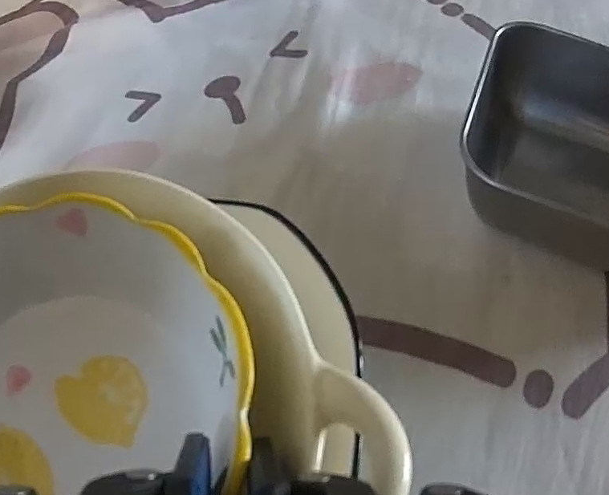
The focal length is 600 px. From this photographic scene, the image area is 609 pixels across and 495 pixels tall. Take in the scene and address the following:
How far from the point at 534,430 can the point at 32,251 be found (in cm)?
18.9

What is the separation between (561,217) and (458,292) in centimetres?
5.3

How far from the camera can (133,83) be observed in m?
0.323

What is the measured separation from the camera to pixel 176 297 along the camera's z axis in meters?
0.169

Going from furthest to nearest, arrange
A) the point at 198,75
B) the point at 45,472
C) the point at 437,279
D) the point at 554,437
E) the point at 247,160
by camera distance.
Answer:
the point at 198,75, the point at 247,160, the point at 437,279, the point at 554,437, the point at 45,472

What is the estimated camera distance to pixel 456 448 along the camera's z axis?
0.667 feet

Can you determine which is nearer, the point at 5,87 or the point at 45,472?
the point at 45,472

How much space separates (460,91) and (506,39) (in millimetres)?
48

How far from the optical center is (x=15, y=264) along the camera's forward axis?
0.180 metres

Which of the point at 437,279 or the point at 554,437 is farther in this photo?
the point at 437,279

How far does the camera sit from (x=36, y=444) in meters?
0.168

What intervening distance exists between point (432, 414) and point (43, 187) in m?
0.158

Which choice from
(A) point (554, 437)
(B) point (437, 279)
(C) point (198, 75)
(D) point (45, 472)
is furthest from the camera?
(C) point (198, 75)

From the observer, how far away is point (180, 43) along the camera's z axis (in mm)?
338

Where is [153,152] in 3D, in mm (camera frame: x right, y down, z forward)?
(-75, -49, 292)

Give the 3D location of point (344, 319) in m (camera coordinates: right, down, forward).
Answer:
(0.013, 0.022, 0.186)

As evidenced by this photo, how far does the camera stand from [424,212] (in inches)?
10.21

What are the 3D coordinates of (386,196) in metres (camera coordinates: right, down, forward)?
(0.037, -0.023, 0.265)

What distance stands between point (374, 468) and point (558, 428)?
10.4 centimetres

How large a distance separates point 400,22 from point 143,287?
240 millimetres

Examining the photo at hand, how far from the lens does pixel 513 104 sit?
0.275 meters

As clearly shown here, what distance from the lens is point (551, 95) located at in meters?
0.272

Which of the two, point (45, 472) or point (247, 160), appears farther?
point (247, 160)
